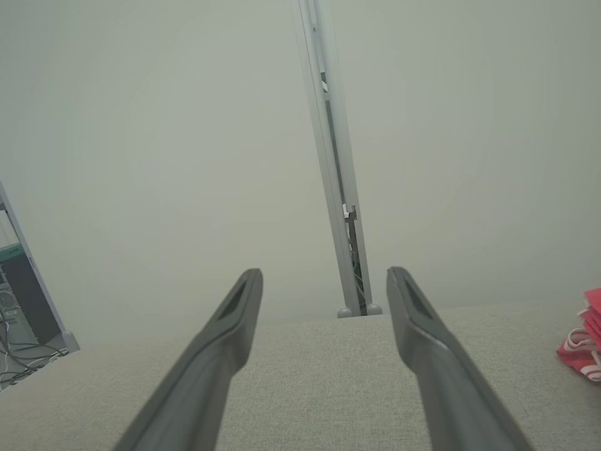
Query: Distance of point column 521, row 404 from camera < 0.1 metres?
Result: no
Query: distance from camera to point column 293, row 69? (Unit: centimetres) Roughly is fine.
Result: ~62 centimetres
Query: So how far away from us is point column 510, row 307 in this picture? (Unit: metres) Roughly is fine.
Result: ~0.40 metres
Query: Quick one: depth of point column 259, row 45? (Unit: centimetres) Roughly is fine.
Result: ~61 centimetres
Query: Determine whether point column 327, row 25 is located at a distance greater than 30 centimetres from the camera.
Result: yes
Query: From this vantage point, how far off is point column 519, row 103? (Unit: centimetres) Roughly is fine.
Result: ~54 centimetres
